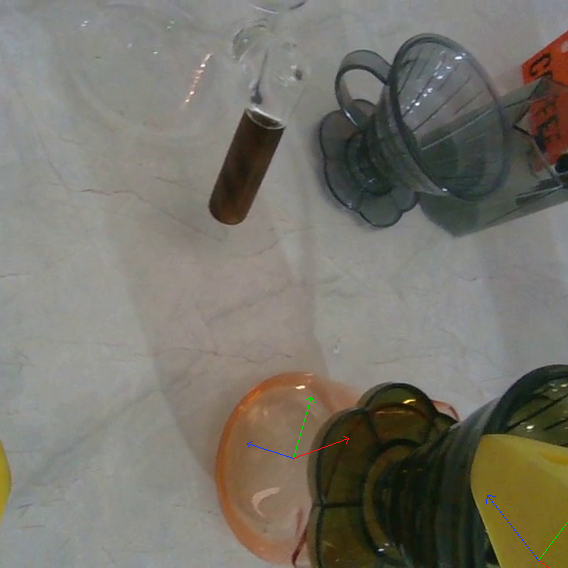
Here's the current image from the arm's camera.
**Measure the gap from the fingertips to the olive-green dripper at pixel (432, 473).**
~3.1 inches.

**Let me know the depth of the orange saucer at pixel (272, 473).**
~10.6 inches.

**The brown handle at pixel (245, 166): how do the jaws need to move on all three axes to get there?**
0.2 inches to the right, then 1.1 inches up, then 6.1 inches forward.

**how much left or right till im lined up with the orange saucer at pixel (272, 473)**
0.8 inches to the right.

